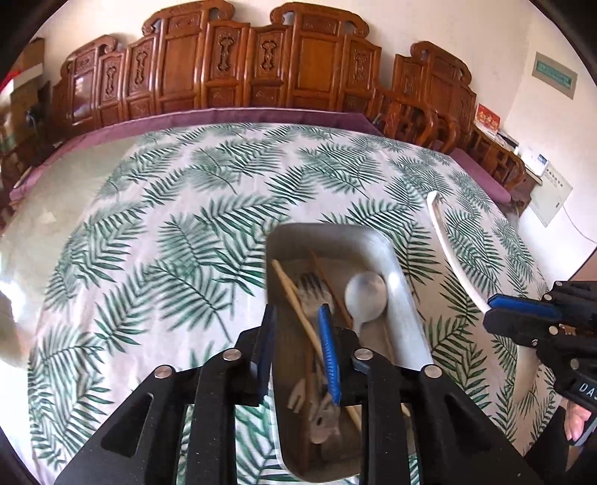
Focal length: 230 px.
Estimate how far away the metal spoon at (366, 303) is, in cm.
22.5
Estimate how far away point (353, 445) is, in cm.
13.7
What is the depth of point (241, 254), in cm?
24.9
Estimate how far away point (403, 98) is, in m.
0.743
